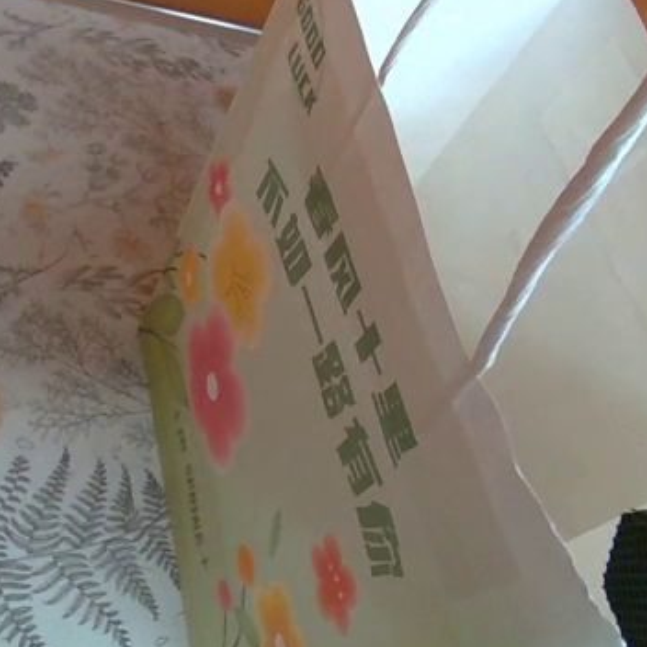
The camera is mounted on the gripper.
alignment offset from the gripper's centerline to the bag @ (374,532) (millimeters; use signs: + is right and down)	29, 69
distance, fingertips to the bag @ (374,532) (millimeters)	105
